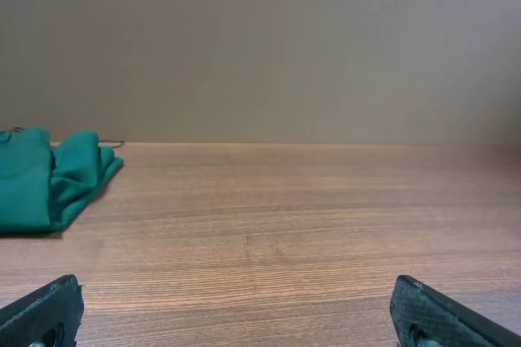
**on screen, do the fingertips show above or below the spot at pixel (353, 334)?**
Above

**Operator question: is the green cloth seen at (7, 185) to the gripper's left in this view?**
Yes

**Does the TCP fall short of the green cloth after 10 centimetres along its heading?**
Yes

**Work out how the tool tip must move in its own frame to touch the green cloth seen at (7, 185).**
27.8 centimetres left, 10.3 centimetres down, 26.6 centimetres forward

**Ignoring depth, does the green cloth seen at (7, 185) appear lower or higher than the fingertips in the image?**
Higher

